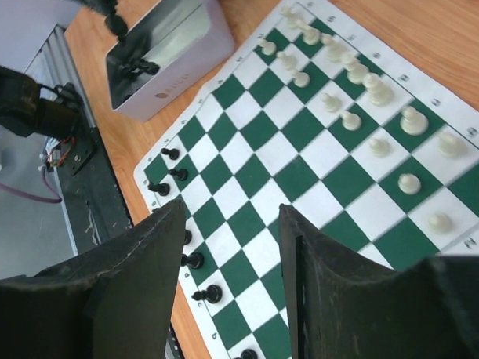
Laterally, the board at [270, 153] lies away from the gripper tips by 3.5 centimetres to the right.
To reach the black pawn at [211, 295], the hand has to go left.
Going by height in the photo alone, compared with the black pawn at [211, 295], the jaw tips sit higher.
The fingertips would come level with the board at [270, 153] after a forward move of 16.5 centimetres.
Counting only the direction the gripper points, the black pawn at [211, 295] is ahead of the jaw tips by 4.3 centimetres.
